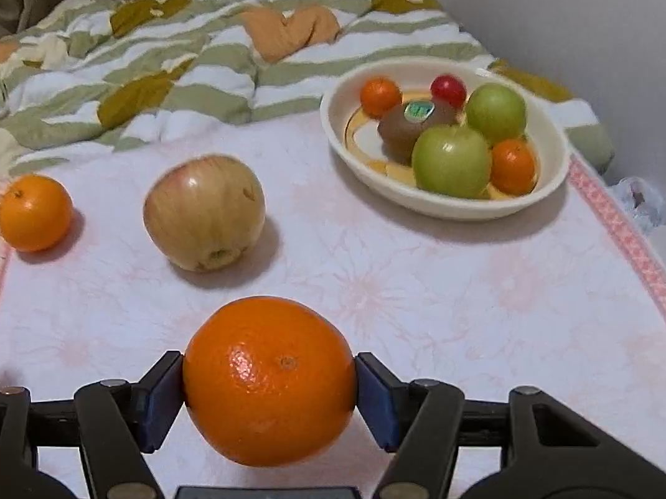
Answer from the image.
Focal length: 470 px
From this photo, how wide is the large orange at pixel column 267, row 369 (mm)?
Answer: approx. 47 mm
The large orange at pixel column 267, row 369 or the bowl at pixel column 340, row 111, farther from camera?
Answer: the bowl
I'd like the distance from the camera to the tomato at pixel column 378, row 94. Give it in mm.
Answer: approx. 363 mm
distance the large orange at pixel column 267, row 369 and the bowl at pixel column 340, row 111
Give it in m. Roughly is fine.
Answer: approx. 0.30 m
